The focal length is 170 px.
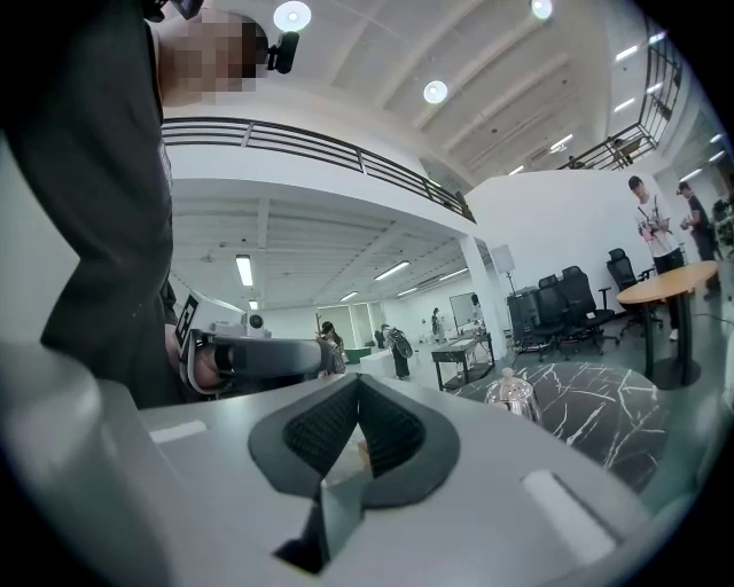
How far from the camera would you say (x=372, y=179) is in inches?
76.84

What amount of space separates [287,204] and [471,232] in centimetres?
341.2

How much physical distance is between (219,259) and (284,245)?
1226 mm

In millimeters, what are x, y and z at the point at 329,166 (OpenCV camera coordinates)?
(-387, -1360, 1653)

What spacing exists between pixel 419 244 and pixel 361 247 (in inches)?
51.52

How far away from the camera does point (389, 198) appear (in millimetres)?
1996

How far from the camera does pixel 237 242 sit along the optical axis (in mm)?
2219

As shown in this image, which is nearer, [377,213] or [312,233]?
[377,213]

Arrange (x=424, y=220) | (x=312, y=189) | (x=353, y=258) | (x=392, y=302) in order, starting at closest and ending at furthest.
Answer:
(x=312, y=189) < (x=424, y=220) < (x=353, y=258) < (x=392, y=302)

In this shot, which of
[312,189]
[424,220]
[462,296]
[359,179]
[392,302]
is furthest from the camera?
[392,302]

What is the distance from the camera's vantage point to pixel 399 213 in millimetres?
2102

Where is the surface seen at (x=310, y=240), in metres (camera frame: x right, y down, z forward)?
(-0.899, -0.826, 2.721)

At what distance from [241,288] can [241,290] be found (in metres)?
0.227

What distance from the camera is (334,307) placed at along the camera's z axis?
6240 mm

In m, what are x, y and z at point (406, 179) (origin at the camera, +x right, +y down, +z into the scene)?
(0.811, -2.168, 3.002)

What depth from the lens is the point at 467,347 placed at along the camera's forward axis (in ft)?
6.561

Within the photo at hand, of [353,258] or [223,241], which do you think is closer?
[223,241]

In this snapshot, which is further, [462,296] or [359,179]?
[462,296]

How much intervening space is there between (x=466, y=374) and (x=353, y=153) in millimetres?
3518

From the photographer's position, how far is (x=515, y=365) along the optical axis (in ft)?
6.327

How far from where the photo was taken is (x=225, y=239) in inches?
80.79

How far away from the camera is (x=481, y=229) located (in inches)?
139.77

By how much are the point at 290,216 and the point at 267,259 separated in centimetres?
126.4
